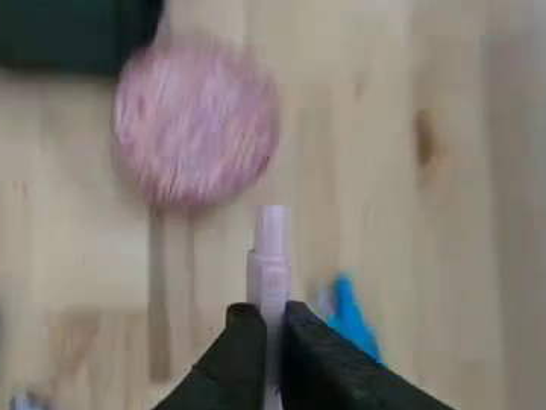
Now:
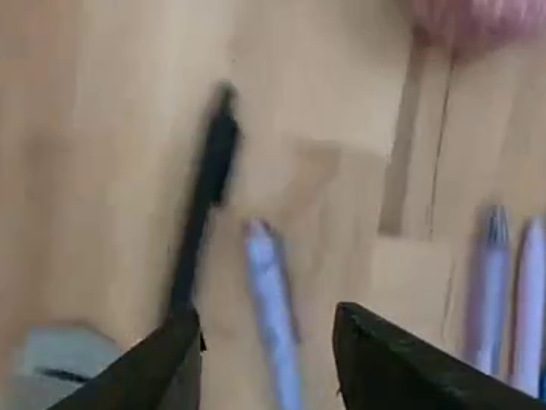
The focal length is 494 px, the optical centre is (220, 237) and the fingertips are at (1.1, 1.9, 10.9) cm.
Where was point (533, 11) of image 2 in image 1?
[207, 187]
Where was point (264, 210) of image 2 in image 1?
[31, 380]
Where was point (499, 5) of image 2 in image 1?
[181, 189]
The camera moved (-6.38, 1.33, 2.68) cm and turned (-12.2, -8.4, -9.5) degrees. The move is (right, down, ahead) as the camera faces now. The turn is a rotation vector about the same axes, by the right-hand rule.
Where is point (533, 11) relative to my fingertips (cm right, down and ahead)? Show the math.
Match in image 1: (207, 187)
Lens distortion: small
With the camera's turn undone = (207, 187) rotated by (12.2, 8.4, 9.5) degrees = (299, 81)
Parallax in x = 299 − 533 = -234 px
Pixels from centre = 299 − 220 = 79 px
Depth = (focal length × move right − pixels from centre × move ahead) / parallax = (494 × (-6.38) − 79 × 2.68) / (-234) = (-3151.72 − 211.72) / (-234) = -3363.44 / (-234) = 14.4 cm
Right of the camera = (x − centre x) × depth / focal length = (533 − 220) × 14.4 / 494 = 9.1 cm
Down from the camera = (y − centre y) × depth / focal length = (11 − 237) × 14.4 / 494 = -6.6 cm
From the fingertips = (right, down, depth) − fingertips = (9.1, -6.6, 14.4) − (1.1, 1.9, 10.9) = (8.0, -8.5, 3.5) cm
If I closed now, would that point be between the fingertips? no
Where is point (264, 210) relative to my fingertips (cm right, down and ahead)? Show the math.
Match in image 1: (31, 380)
Lens distortion: small
With the camera's turn undone = (31, 380) rotated by (12.2, 8.4, 9.5) degrees = (104, 243)
Parallax in x = 104 − 264 = -160 px
Pixels from centre = 104 − 220 = -116 px
Depth = (focal length × move right − pixels from centre × move ahead) / parallax = (494 × (-6.38) − (-116) × 2.68) / (-160) = (-3151.72 − (-310.88)) / (-160) = -2840.84 / (-160) = 17.8 cm
Right of the camera = (x − centre x) × depth / focal length = (264 − 220) × 17.8 / 494 = 1.6 cm
Down from the camera = (y − centre y) × depth / focal length = (210 − 237) × 17.8 / 494 = -1.0 cm
From the fingertips = (right, down, depth) − fingertips = (1.6, -1.0, 17.8) − (1.1, 1.9, 10.9) = (0.5, -2.9, 6.9) cm
If I closed now, would that point be between the fingertips? no
